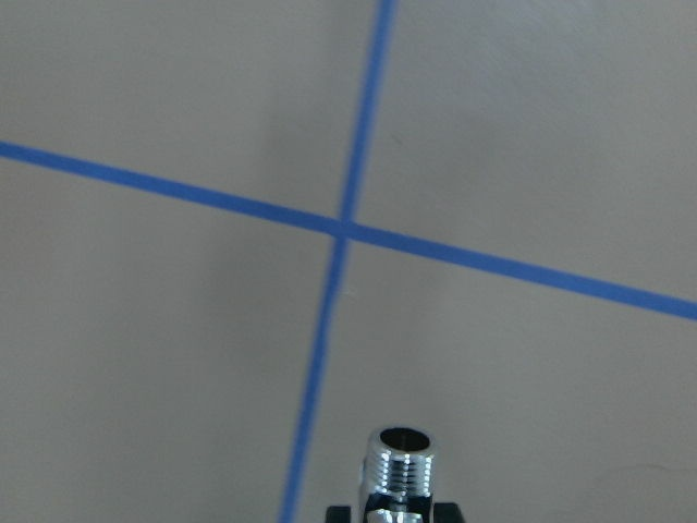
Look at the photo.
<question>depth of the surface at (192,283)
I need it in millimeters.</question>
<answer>That's 317 millimeters.</answer>
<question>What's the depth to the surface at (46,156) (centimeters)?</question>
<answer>Roughly 32.1 centimeters from the viewpoint.</answer>
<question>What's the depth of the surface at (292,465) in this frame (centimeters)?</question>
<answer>Depth: 32.0 centimeters.</answer>
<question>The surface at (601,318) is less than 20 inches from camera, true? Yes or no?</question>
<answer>yes</answer>
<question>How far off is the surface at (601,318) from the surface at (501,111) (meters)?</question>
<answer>Around 0.132 meters, point to point.</answer>
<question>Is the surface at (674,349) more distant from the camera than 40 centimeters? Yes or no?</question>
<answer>no</answer>
